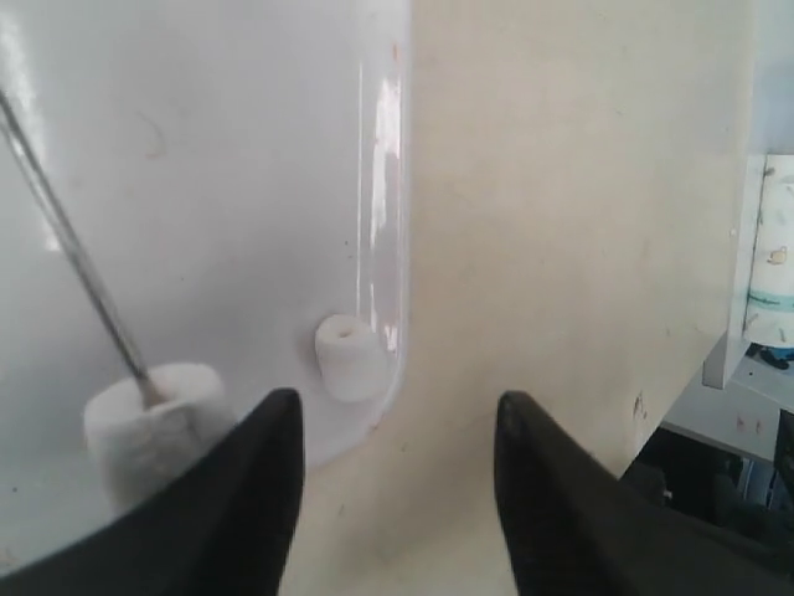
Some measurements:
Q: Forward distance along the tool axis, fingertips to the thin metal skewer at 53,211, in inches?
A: 1.3 in
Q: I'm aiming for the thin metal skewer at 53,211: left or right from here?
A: left
